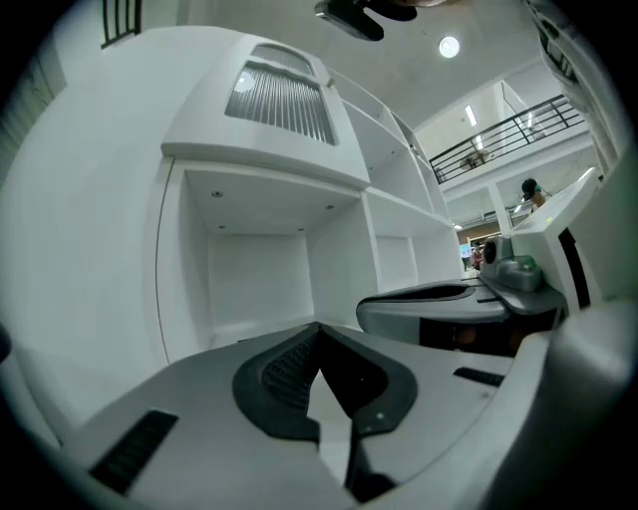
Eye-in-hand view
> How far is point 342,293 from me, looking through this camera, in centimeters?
31.6 cm
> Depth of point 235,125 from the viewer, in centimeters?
14.4 cm
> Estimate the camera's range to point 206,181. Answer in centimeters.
14.9 cm
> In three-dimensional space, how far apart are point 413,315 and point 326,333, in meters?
0.059 m
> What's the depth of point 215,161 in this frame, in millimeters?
140 mm
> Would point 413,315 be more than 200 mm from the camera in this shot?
No
